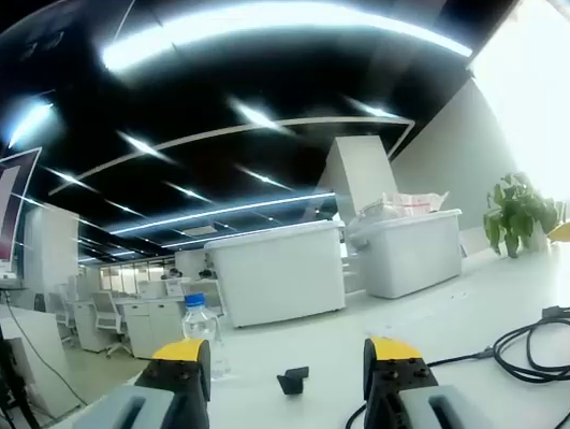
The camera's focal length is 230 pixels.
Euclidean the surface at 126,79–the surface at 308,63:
6.5 feet
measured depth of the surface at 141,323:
6.8 feet
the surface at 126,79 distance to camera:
5.5 feet
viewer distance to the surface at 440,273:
2.0 feet
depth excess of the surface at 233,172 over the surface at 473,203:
5.7 feet
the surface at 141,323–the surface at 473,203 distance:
14.4 feet
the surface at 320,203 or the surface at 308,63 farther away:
the surface at 320,203
